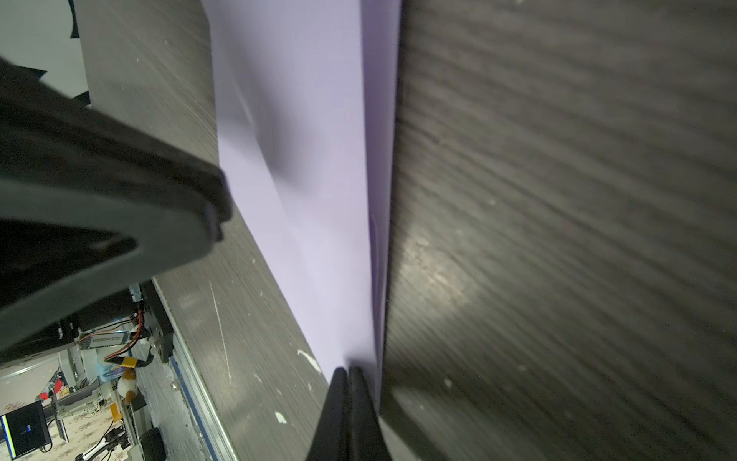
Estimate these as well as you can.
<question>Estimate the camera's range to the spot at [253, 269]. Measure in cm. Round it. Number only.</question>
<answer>13</answer>
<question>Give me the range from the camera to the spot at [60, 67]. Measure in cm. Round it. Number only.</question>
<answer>39</answer>
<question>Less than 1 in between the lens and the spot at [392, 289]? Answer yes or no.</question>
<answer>no</answer>
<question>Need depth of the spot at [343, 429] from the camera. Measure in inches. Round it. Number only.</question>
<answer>3</answer>
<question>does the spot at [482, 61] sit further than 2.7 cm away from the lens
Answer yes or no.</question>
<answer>yes</answer>
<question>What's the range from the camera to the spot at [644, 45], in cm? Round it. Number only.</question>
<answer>4</answer>
